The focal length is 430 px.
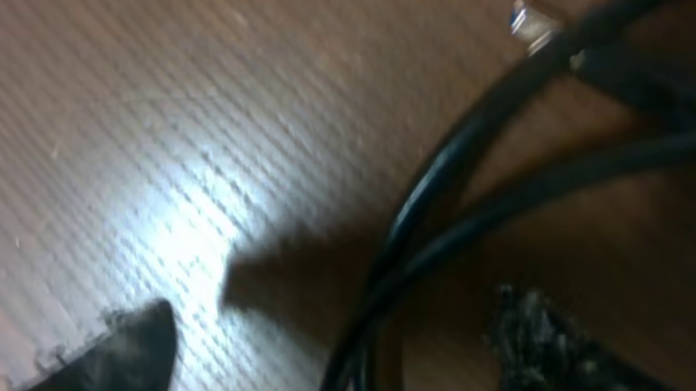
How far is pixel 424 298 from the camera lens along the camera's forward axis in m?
0.104

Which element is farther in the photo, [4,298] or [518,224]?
[4,298]

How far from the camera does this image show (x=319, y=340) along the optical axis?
0.108 meters

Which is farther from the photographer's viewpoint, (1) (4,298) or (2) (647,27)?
(1) (4,298)

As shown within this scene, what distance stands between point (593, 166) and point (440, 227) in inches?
1.31

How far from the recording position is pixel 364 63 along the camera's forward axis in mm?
98

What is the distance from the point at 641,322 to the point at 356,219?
0.067m

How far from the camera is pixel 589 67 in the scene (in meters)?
0.089

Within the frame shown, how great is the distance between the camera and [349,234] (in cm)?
10.4

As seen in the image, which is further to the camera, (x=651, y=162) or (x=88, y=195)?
(x=88, y=195)

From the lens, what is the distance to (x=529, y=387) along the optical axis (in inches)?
3.30

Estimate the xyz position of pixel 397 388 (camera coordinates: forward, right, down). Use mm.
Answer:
(108, 12, 48)

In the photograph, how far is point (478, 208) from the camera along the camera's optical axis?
0.096 meters

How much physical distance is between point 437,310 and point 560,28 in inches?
2.65

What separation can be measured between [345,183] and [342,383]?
0.047 m

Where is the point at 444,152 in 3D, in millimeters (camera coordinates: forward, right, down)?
(97, 21, -9)

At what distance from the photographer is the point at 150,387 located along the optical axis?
83mm
